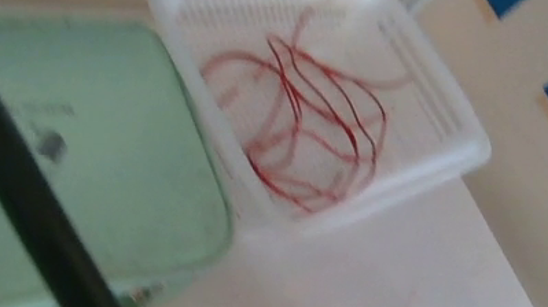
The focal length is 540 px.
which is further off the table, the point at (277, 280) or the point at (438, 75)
The point at (438, 75)
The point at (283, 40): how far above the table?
0.030 meters
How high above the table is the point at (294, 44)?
0.024 meters
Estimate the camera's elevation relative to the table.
0.417 meters
